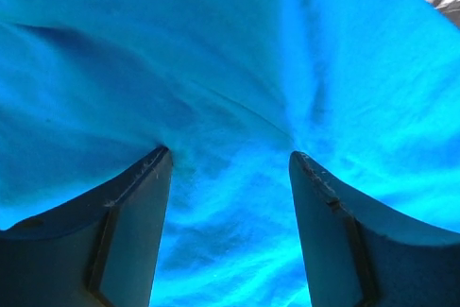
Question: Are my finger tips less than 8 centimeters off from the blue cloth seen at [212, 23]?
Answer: yes

